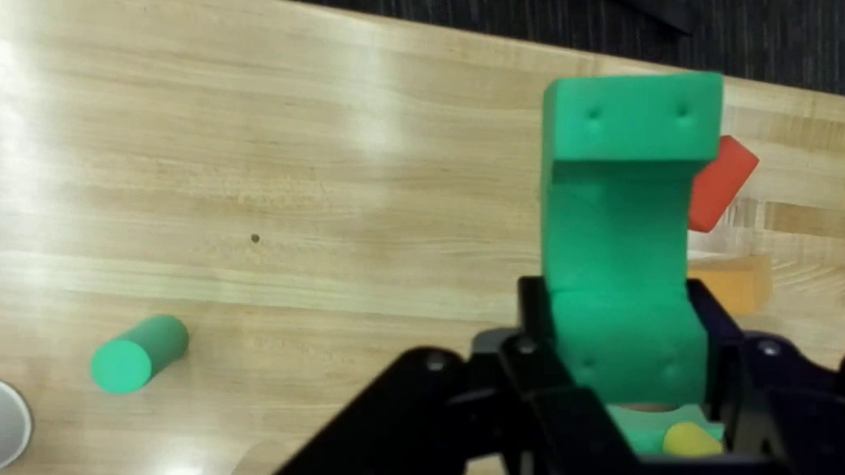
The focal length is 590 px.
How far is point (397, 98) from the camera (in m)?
0.472
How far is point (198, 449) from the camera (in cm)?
47.7
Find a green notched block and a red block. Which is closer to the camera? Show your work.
Green notched block: pixel (632, 126), depth ~ 13.8 cm
Red block: pixel (719, 181), depth ~ 49.0 cm
Compare the depths: 13.8 < 49.0
Answer: green notched block
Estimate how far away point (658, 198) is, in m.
0.151
